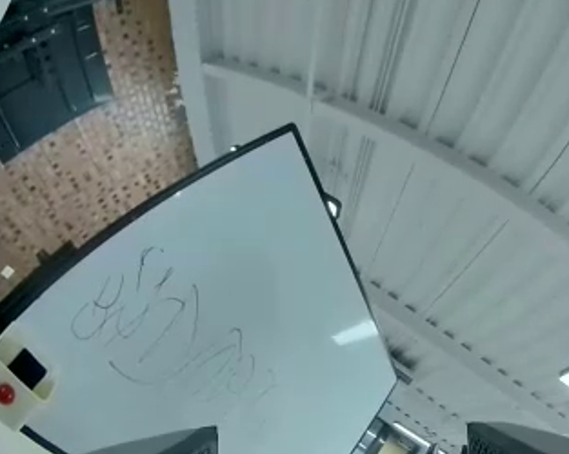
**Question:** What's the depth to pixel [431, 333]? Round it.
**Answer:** 2.5 meters

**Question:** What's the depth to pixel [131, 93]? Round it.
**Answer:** 2.2 meters

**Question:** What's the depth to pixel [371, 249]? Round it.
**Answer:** 2.6 meters

